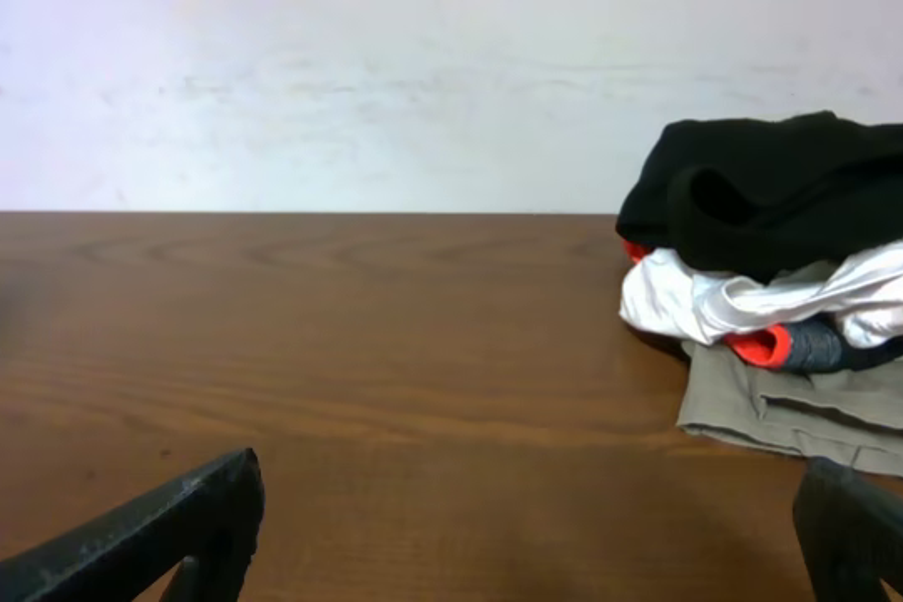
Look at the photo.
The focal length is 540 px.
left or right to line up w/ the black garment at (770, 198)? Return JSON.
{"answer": "right"}
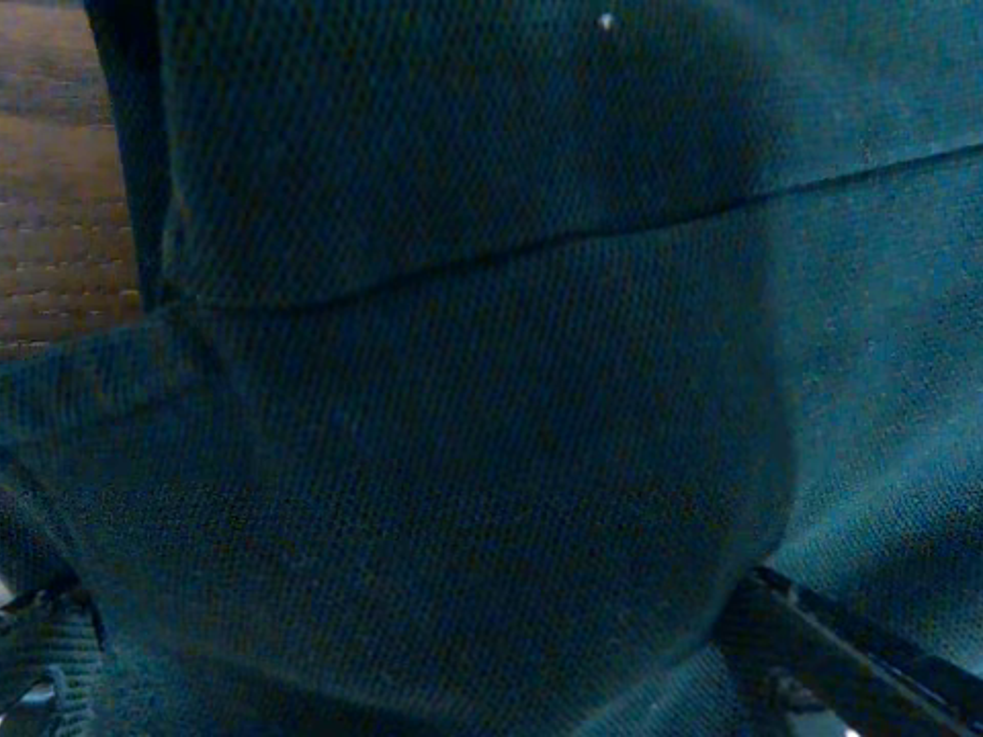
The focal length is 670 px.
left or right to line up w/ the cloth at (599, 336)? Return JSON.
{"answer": "right"}
